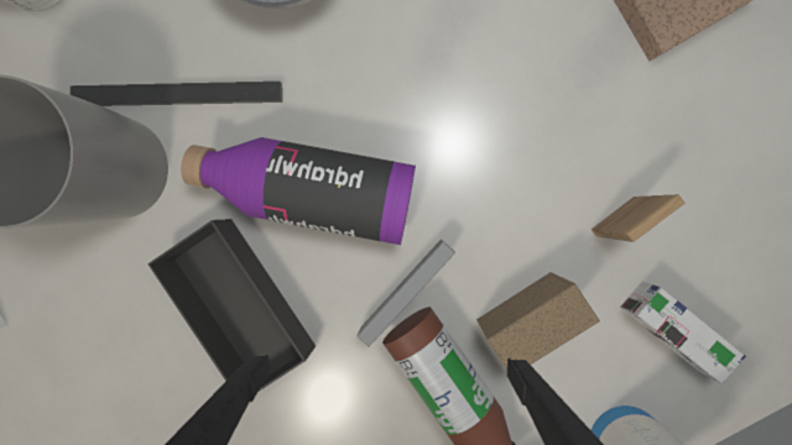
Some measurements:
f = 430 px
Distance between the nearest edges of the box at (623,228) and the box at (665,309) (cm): 5
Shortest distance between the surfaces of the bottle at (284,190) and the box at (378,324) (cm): 2
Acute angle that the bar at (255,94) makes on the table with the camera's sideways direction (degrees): 1
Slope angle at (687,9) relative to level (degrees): 0
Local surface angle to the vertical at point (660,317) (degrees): 90
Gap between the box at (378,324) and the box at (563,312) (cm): 5
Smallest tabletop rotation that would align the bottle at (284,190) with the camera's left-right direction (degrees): 11
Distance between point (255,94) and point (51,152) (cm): 16
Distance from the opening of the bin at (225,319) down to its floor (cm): 3
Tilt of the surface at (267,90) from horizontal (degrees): 0
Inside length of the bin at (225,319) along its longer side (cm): 12
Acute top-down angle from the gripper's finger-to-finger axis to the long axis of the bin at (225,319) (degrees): 55
